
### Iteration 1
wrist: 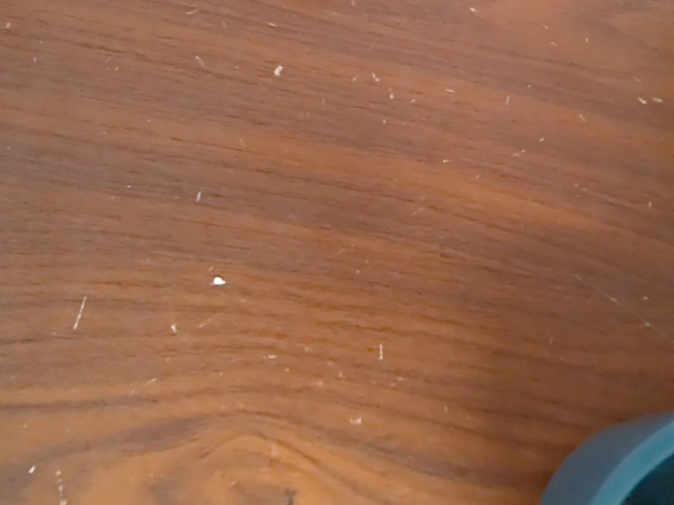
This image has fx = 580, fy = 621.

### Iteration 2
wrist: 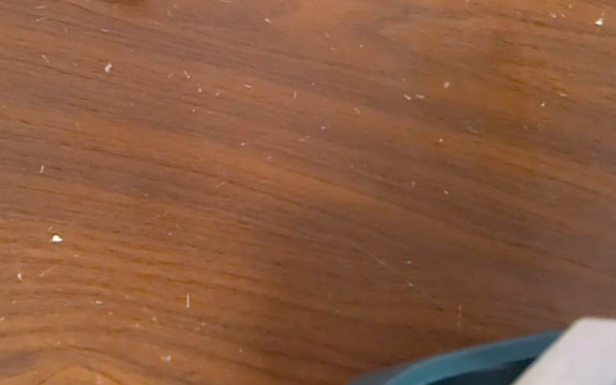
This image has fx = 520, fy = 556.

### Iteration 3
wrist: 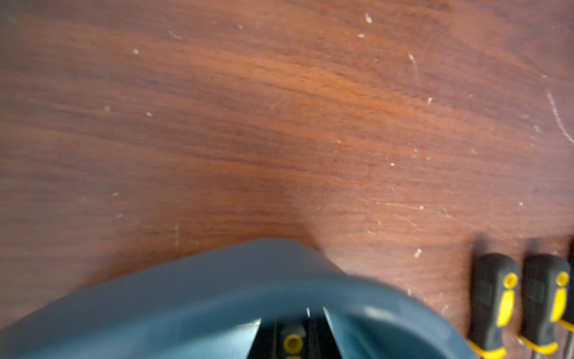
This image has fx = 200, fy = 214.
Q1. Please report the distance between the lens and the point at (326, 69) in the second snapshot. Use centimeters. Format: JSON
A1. {"value_cm": 24.0}

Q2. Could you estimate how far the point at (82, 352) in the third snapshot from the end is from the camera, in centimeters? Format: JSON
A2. {"value_cm": 20.3}

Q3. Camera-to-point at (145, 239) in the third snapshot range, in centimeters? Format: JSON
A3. {"value_cm": 8.7}

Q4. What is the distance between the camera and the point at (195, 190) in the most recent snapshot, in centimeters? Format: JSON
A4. {"value_cm": 8.9}

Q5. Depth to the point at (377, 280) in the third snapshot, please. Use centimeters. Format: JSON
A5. {"value_cm": 11.2}

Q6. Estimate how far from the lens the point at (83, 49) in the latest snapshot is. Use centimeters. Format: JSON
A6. {"value_cm": 7.6}

